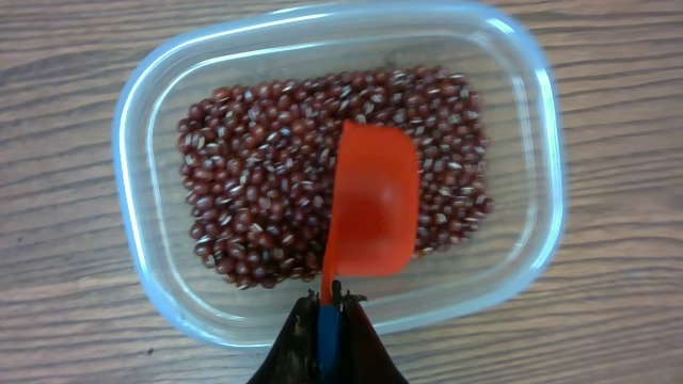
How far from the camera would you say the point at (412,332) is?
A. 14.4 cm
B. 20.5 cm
B. 20.5 cm
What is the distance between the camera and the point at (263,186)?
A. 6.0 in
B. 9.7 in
A. 6.0 in
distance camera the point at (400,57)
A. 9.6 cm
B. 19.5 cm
B. 19.5 cm
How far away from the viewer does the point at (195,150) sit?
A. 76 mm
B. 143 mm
B. 143 mm
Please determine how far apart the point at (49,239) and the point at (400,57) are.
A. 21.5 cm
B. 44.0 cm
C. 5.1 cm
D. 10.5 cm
A. 21.5 cm
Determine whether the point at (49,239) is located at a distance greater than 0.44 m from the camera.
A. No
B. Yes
A. No
